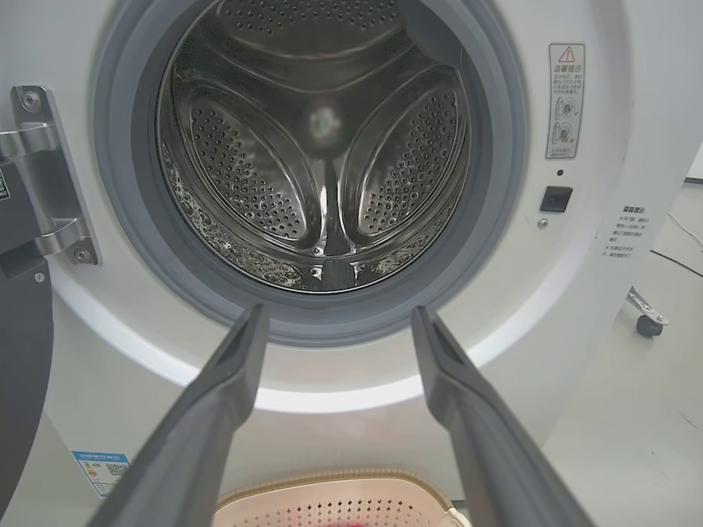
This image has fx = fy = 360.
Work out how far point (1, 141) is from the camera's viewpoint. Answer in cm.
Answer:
22.2 centimeters
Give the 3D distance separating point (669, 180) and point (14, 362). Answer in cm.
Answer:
48.8 centimeters
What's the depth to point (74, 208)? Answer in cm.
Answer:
27.3 centimeters
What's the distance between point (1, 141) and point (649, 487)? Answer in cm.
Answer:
92.3 centimeters
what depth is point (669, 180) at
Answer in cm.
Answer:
26.3 centimeters
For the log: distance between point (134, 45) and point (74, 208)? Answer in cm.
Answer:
13.0 centimeters
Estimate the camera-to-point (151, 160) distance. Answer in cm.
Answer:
29.5 centimeters
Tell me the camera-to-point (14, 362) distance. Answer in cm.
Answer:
23.4 centimeters
